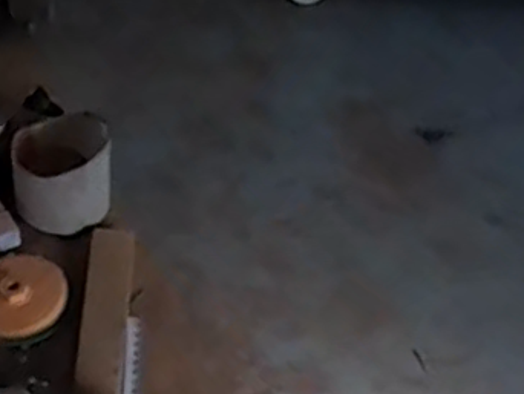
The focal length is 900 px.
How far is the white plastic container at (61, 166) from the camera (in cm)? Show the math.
Edge pixels: (64, 114), (63, 236)
True span ≈ 11.7 cm
Span in pixels = √((64 − 63)² + (236 − 114)²) = 122 px
Depth = focal length × true span ÷ span in pixels = 900 × 11.7 ÷ 122 = 86.3 cm
